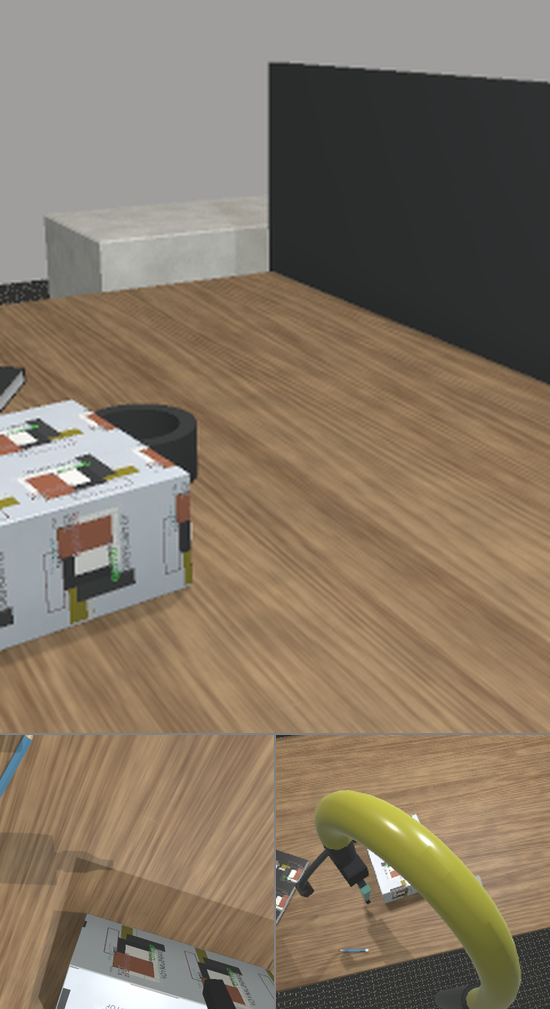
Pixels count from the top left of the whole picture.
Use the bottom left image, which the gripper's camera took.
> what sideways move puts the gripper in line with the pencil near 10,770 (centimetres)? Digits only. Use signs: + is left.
9.2
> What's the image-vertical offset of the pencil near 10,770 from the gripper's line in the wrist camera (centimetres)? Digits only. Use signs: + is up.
9.7
